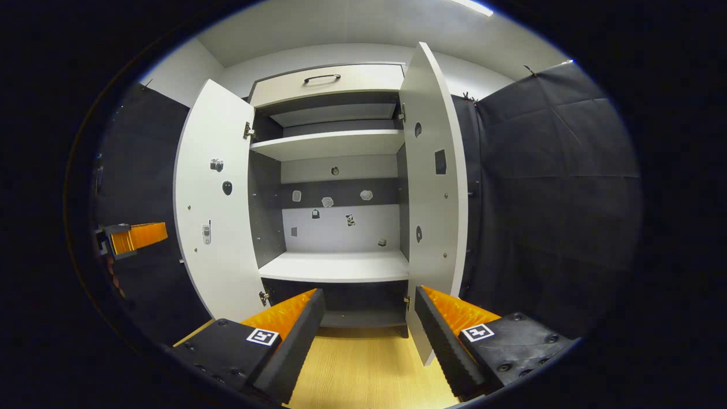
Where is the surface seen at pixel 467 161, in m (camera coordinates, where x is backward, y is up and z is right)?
(-0.945, 0.290, 0.611)

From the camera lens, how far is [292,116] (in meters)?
0.632

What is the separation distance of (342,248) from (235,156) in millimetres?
573

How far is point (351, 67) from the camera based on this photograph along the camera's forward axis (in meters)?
0.464

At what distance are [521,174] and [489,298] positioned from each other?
83.8 centimetres

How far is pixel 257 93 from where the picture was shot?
0.463 m

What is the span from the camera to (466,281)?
98.2cm

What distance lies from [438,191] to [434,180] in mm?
26

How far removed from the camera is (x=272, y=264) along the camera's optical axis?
58.0 centimetres

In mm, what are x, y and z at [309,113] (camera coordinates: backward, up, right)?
(-623, 403, -210)

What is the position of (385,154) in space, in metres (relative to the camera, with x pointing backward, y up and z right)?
(-0.739, 0.237, 0.092)

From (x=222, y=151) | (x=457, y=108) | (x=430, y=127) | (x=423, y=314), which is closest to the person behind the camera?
(x=423, y=314)

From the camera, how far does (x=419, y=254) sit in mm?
383

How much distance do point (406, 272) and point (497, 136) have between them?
99.2 centimetres

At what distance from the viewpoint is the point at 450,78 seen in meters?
0.921

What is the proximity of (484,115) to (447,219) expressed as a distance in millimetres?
1119

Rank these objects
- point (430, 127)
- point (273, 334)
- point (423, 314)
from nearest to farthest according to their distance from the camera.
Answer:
point (273, 334)
point (423, 314)
point (430, 127)

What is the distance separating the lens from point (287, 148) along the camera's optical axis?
57.5cm

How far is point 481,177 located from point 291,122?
1.083m

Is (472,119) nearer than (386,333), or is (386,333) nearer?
(386,333)

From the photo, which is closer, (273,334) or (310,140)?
(273,334)

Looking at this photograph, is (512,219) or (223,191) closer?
(223,191)

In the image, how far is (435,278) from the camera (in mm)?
275
